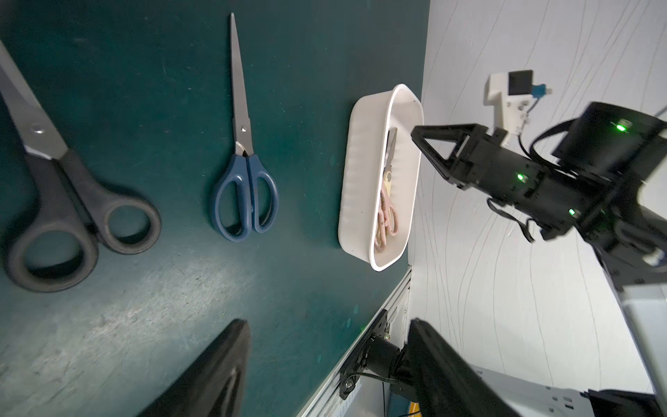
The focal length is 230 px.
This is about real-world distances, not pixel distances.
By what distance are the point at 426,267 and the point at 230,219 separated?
0.650 m

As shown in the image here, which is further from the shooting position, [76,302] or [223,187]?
[223,187]

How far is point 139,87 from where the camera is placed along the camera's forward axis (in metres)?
0.142

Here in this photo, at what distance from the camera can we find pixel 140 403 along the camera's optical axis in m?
0.166

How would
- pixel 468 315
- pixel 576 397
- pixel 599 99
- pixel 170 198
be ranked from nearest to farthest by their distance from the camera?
pixel 170 198, pixel 576 397, pixel 599 99, pixel 468 315

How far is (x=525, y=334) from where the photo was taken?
58.9cm

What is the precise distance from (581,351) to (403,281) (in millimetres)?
403

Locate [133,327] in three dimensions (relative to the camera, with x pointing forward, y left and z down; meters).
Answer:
(0.157, 0.132, 0.079)

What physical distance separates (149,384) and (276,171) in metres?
0.185

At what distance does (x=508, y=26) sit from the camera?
0.505 m

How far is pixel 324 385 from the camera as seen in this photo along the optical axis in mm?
386

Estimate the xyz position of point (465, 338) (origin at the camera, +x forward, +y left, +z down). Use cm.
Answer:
(67.6, -39.4, 37.3)

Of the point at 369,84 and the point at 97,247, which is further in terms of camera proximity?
the point at 369,84

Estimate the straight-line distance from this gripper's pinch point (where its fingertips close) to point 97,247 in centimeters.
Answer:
13.8

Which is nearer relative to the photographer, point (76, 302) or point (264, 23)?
point (76, 302)

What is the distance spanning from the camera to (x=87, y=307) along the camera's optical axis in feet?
0.448

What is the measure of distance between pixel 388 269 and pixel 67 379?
517mm

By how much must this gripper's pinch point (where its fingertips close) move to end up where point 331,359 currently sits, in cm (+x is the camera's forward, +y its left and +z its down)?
(29.9, -0.3, 19.9)

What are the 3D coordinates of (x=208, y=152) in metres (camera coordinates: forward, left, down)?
(0.181, 0.094, -0.036)

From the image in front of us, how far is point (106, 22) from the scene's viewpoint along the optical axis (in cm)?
12.7

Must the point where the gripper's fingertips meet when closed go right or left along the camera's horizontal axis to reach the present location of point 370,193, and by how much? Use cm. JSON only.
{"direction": "right", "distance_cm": 5.3}

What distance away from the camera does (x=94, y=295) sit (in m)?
0.138

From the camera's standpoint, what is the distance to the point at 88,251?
127mm

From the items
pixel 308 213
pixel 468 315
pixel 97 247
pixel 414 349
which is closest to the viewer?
pixel 414 349

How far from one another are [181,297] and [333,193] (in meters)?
0.207

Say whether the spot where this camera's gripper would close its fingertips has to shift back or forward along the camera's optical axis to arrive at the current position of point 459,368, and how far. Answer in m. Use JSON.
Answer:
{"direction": "back", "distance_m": 0.028}

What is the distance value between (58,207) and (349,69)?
1.012ft
